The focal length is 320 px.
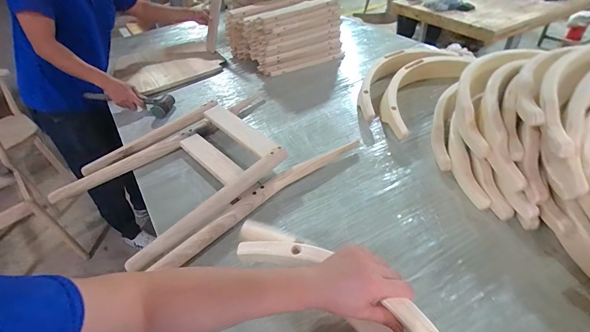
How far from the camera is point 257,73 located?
1302 millimetres

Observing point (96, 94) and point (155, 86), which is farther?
point (155, 86)

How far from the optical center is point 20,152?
177.8 cm

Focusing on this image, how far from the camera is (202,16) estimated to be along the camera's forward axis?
1466 millimetres

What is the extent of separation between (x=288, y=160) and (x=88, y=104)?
0.725 m

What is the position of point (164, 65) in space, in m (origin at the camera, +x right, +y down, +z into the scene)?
(-0.517, -0.400, 1.281)

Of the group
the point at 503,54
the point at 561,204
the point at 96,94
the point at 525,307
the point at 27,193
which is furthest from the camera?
the point at 27,193

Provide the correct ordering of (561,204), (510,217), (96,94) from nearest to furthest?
(561,204) < (510,217) < (96,94)

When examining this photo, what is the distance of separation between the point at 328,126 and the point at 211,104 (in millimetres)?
376

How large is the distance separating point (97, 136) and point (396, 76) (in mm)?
1031

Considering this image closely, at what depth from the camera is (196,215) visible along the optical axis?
2.282 ft

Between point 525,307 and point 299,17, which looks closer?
point 525,307

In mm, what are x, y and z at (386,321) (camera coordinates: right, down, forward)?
(112, 191, 397)

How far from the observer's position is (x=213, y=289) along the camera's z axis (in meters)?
0.380

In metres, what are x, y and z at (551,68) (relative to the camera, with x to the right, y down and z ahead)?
(0.533, -0.204, 0.673)

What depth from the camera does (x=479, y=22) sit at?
61.98 inches

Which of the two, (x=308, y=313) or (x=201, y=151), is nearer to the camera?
(x=308, y=313)

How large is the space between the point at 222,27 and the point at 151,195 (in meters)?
1.041

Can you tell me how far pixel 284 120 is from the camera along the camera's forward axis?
3.338ft

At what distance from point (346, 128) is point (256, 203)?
39.6cm

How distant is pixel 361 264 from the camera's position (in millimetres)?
398

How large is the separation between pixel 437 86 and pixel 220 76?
2.639ft

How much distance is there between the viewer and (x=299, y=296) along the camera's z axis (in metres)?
0.391
